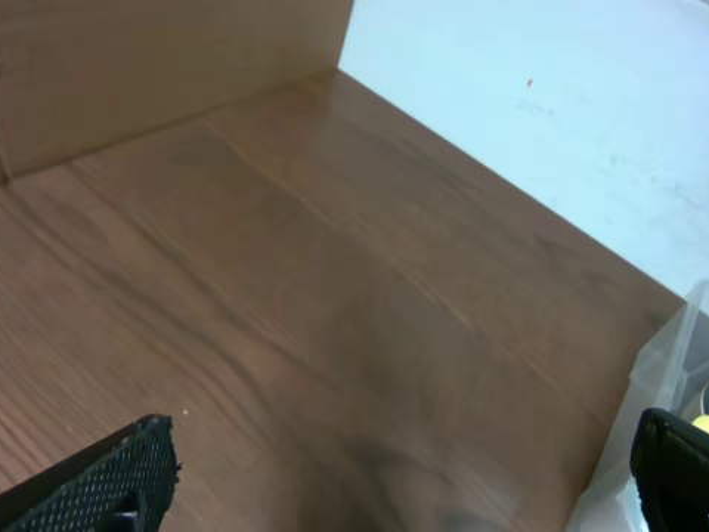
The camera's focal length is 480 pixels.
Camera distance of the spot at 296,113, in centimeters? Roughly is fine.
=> 81 cm
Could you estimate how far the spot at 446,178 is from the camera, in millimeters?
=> 799 mm
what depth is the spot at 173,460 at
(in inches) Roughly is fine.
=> 4 in
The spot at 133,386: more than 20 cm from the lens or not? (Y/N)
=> Y
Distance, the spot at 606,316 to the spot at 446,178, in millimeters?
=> 333 mm
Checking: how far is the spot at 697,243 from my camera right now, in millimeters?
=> 691 mm
